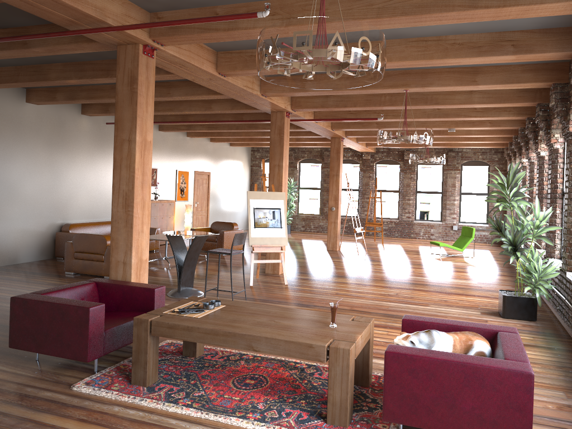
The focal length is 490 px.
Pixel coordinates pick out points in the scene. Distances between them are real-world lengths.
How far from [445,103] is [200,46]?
434 cm

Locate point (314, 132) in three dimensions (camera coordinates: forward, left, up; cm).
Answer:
(1237, -71, 149)

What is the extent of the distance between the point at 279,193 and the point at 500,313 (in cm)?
397

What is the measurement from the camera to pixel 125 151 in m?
5.23

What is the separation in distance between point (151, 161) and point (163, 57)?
1258 mm

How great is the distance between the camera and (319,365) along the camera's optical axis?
4.50m

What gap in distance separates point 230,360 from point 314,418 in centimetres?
131

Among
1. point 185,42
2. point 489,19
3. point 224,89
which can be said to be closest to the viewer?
point 489,19

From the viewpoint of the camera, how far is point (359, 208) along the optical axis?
1820 centimetres

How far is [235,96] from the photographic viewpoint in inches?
315

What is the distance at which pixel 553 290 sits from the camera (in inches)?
284

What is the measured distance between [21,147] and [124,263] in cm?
574

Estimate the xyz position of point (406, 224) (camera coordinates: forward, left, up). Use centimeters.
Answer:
(1754, -427, -118)

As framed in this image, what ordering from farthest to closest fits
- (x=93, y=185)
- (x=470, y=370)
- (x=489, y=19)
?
(x=93, y=185)
(x=489, y=19)
(x=470, y=370)

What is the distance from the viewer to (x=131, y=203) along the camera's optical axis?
17.0ft

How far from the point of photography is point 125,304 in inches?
194

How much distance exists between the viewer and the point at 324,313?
14.0ft

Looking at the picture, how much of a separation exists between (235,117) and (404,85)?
506cm

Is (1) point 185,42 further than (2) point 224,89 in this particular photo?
No

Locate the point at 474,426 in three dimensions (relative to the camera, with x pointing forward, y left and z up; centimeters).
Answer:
(296, -113, -140)

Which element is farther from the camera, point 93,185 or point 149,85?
point 93,185

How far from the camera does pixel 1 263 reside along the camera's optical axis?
9.23 meters

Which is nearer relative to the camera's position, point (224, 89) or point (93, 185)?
point (224, 89)
